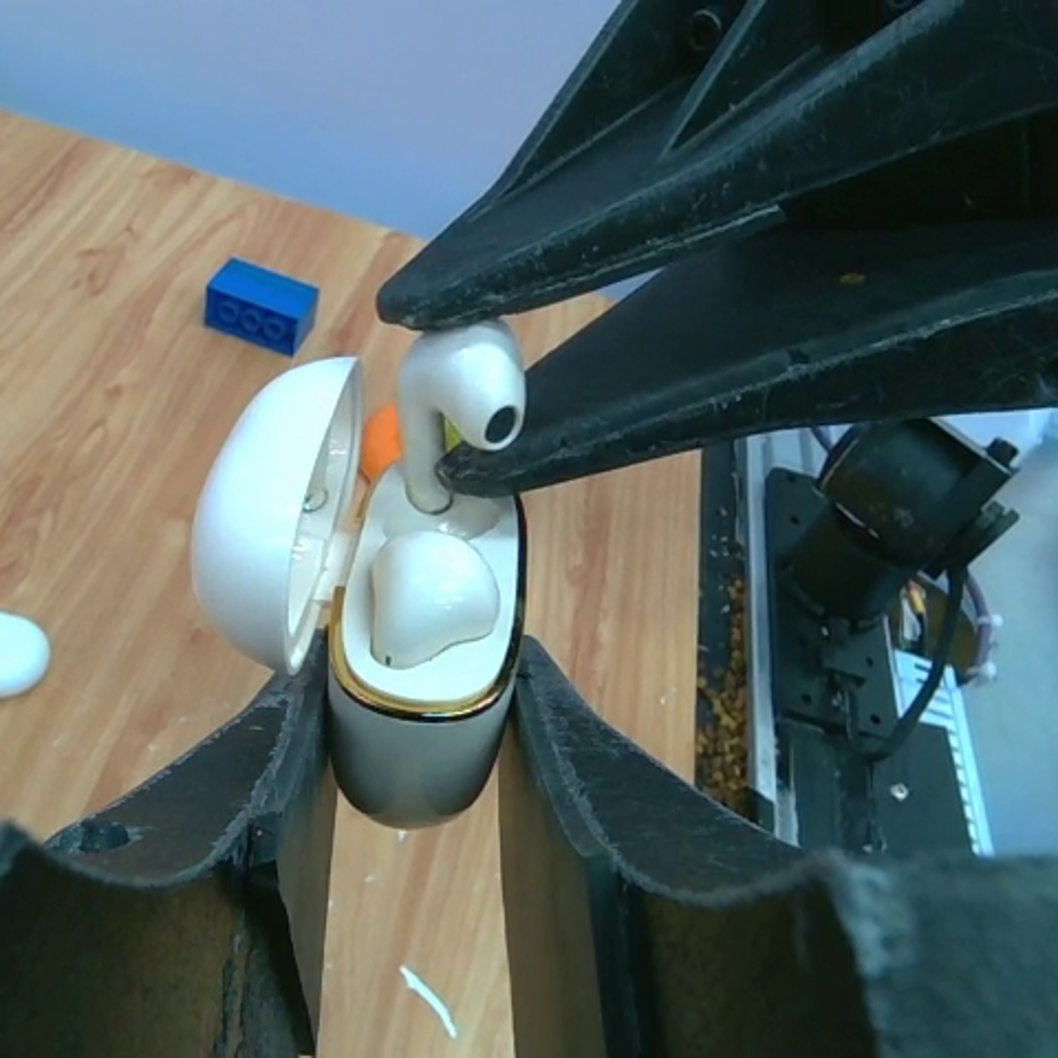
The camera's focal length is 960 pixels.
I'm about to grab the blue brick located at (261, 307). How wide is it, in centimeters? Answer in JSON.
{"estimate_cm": 4.9}

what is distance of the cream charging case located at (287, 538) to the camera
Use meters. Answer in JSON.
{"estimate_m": 0.100}

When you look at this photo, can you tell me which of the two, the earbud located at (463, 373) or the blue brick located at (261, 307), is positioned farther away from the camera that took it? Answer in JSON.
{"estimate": "blue brick"}

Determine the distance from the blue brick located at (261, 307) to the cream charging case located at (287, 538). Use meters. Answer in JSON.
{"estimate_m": 0.534}

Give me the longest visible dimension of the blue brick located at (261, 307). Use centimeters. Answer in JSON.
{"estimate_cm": 7.0}

